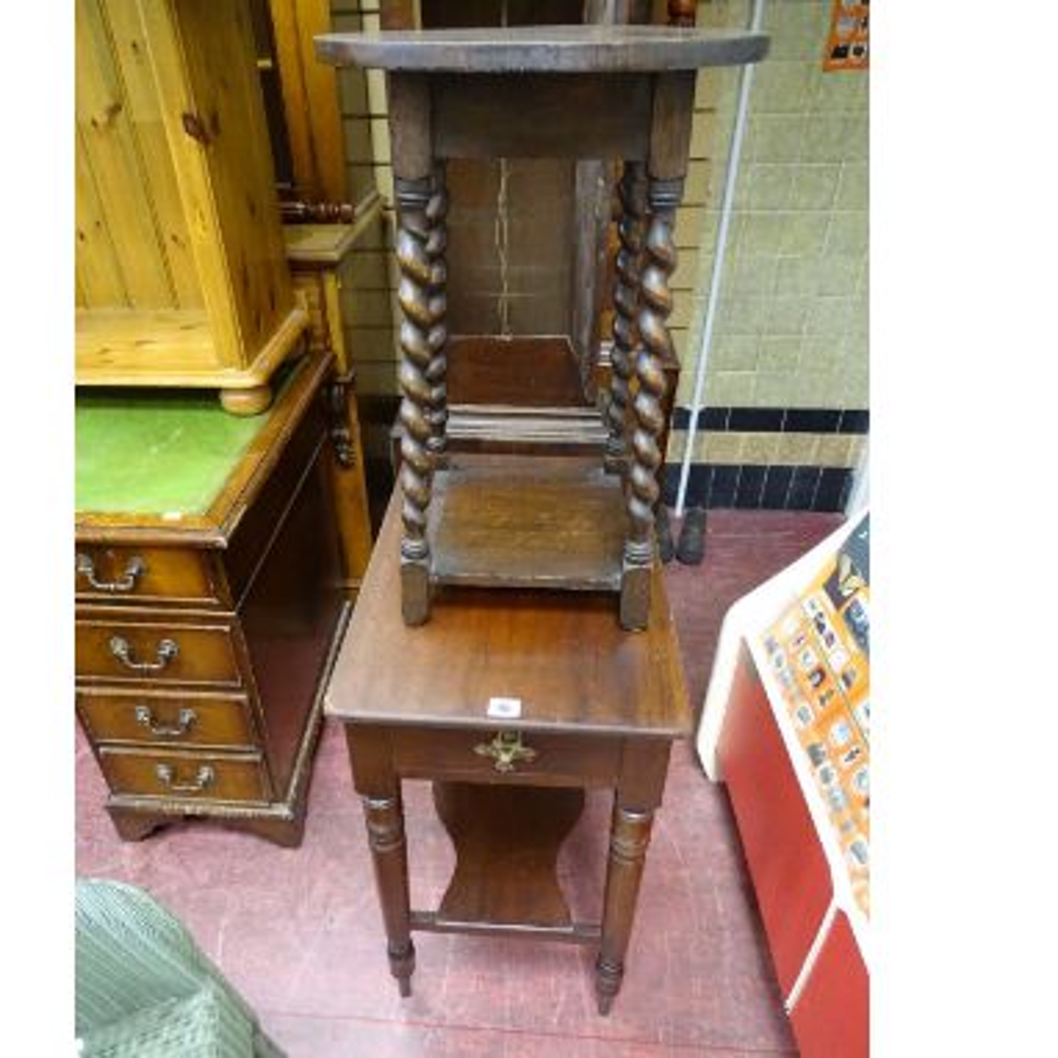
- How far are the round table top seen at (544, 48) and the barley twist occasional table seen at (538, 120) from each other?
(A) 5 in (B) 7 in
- A
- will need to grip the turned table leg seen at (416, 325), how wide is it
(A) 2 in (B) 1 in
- A
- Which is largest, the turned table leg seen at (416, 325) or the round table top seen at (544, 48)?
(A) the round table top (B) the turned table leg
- B
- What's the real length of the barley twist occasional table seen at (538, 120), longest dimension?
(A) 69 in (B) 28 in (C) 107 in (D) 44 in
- B
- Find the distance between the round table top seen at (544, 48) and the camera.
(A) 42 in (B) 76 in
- A
